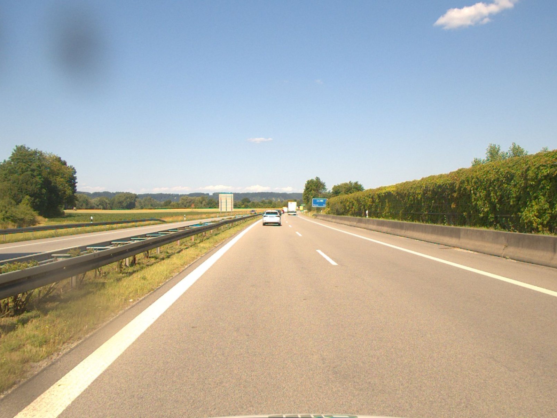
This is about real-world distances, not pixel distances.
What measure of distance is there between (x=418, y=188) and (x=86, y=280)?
99.0 feet

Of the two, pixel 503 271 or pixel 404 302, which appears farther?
pixel 503 271

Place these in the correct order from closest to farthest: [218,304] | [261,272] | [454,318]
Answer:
[454,318], [218,304], [261,272]

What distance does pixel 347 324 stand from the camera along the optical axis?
26.0 ft

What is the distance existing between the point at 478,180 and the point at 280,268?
15.0 metres

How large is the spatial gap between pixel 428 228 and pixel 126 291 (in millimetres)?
22261

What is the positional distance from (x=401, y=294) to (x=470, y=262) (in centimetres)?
744

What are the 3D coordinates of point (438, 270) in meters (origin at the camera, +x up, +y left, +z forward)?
(-1.55, -4.26, 14.93)

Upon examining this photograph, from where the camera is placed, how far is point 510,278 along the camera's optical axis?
43.1 feet

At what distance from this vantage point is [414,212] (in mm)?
39729

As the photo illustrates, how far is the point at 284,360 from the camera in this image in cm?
608

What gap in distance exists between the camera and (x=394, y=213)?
4647 centimetres

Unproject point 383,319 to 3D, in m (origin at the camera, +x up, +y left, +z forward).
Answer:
(-1.55, -1.55, 8.28)

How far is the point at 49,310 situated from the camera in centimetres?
847

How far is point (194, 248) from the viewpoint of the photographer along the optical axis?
21315 millimetres

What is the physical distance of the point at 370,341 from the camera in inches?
268

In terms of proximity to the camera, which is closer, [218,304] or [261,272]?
[218,304]

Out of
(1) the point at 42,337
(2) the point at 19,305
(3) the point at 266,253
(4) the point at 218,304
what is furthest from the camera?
(3) the point at 266,253

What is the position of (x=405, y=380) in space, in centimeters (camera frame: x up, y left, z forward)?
(-154, -120, 531)

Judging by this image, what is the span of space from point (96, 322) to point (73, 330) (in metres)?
0.48

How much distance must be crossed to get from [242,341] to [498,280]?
808 cm

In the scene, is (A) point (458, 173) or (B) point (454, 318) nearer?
(B) point (454, 318)

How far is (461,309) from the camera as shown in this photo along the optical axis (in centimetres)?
902
